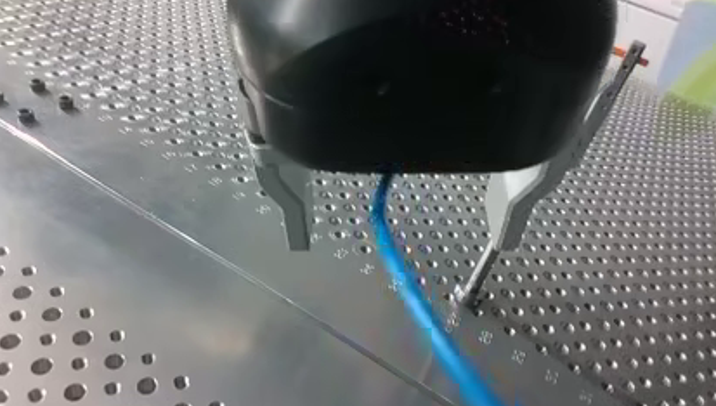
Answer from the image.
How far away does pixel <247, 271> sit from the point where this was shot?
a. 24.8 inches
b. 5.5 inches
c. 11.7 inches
c. 11.7 inches
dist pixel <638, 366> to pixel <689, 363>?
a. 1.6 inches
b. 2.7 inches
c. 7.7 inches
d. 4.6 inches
a. 1.6 inches
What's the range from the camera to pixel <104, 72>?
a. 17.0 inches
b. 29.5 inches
a. 17.0 inches
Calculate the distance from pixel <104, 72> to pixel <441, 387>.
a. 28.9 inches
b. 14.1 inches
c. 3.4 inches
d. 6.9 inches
b. 14.1 inches
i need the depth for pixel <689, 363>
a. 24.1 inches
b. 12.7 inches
b. 12.7 inches
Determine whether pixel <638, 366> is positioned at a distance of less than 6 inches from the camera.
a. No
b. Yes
a. No
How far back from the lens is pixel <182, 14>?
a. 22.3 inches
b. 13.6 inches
a. 22.3 inches
